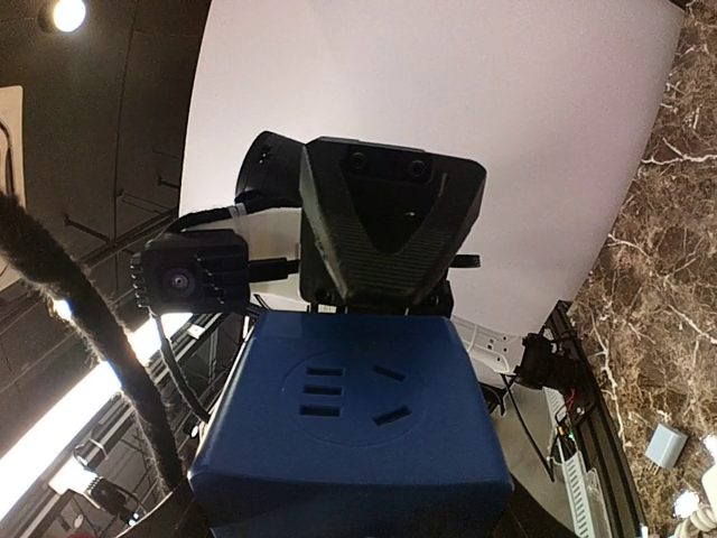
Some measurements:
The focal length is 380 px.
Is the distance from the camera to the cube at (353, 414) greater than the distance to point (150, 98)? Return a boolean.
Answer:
false
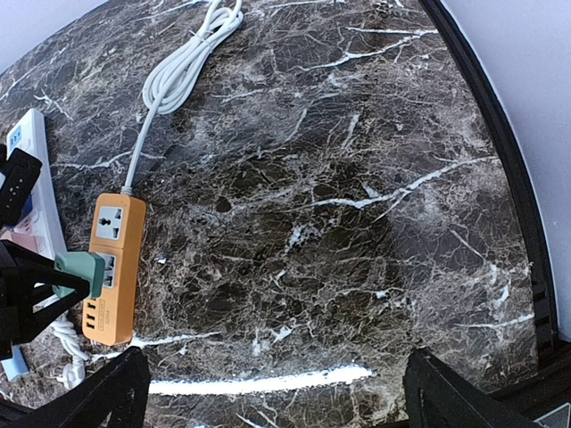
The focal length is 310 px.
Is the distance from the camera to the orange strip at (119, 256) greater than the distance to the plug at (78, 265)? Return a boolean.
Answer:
true
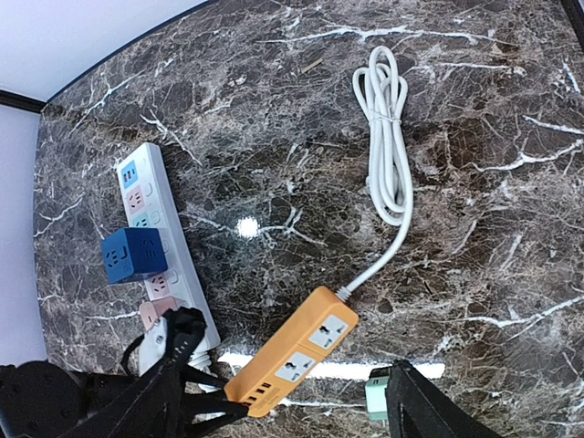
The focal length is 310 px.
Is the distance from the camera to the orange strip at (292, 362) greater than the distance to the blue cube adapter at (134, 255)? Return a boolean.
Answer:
false
